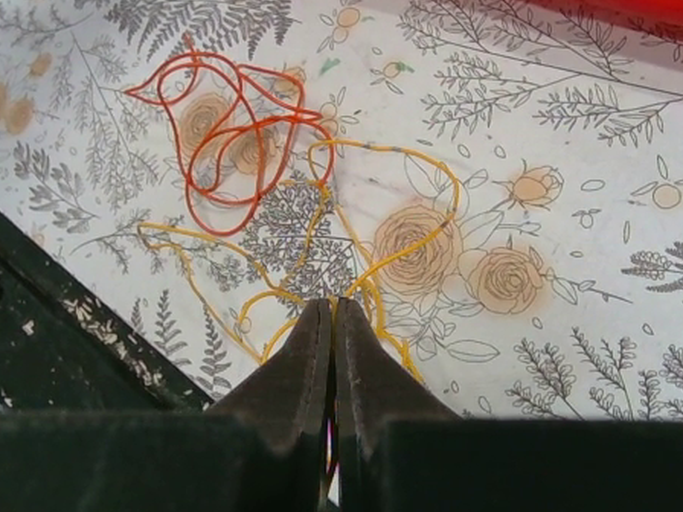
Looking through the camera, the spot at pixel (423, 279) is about 25.1cm away.
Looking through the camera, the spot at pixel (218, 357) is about 29.2cm away.
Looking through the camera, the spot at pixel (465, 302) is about 24.1cm away.
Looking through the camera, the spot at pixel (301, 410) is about 8.1cm away.
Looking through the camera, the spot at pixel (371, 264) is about 26.4cm away.
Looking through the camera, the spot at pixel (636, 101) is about 22.6cm away.
